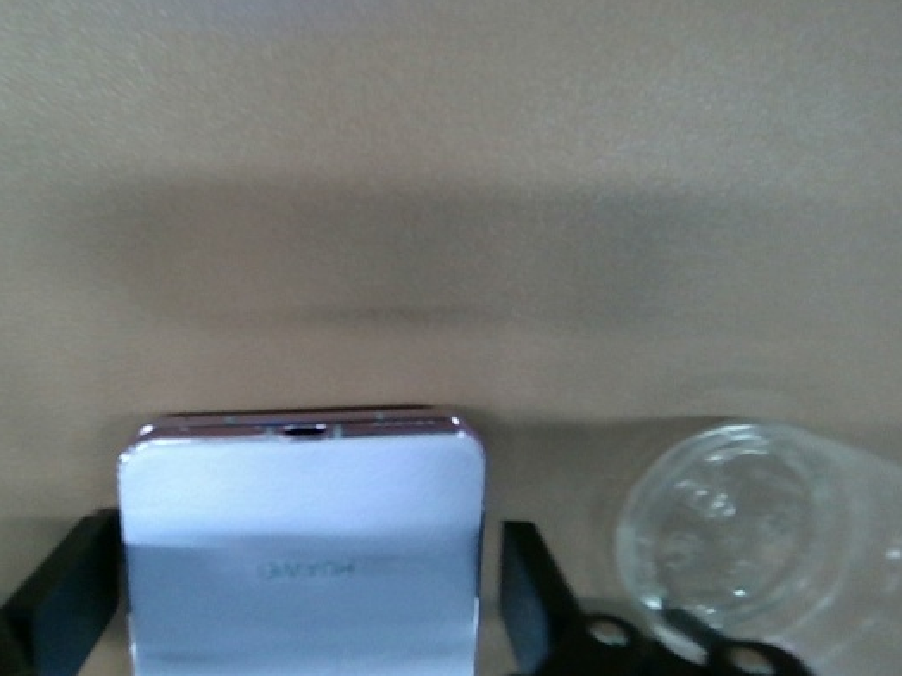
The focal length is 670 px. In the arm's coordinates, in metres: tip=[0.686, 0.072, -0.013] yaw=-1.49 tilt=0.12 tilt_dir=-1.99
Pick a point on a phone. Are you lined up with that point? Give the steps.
Phone: pixel (300, 563)
Where the gripper would land: (315, 538)
Offset right in the image: about -0.004 m
Offset up in the image: about 0.008 m, ignoring height (the point only appears below the landing spot because of the viewpoint)
Image right, in the arm's axes = (cos(yaw), sin(yaw)) = (cos(-1.49), sin(-1.49)) = (0.081, -0.997)
Image up, in the arm's axes = (-sin(yaw), cos(yaw)) = (0.997, 0.081)
Move = offset right * image right + offset up * image up = -0.004 * (0.081, -0.997) + 0.008 * (0.997, 0.081) = (0.008, 0.005) m
Goal = tip + move = (0.686, 0.072) + (0.008, 0.005) = (0.694, 0.077) m
Distance to move = sqrt(0.008^2 + 0.005^2) = 0.009 m
Lined up (within 0.02 m)? 0.009 < 0.02, so yes
